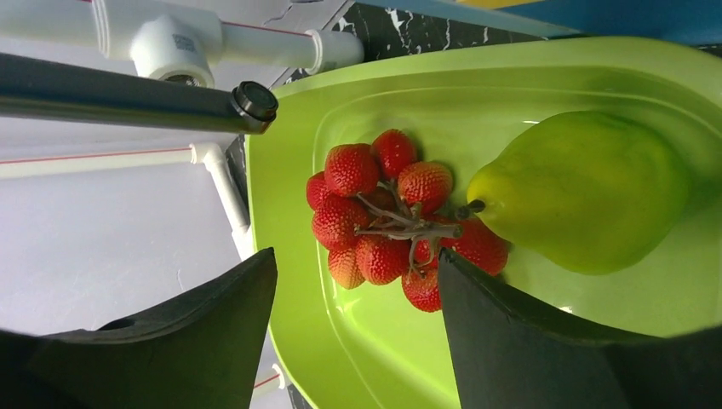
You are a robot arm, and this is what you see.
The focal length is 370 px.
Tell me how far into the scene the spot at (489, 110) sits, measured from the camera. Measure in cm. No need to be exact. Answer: 22 cm
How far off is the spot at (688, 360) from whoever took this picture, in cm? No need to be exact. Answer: 4 cm
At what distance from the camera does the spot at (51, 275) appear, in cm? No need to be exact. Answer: 50 cm
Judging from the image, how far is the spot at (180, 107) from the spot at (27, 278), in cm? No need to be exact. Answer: 50 cm
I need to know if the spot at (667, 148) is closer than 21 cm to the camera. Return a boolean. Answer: true
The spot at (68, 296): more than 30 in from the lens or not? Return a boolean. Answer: false
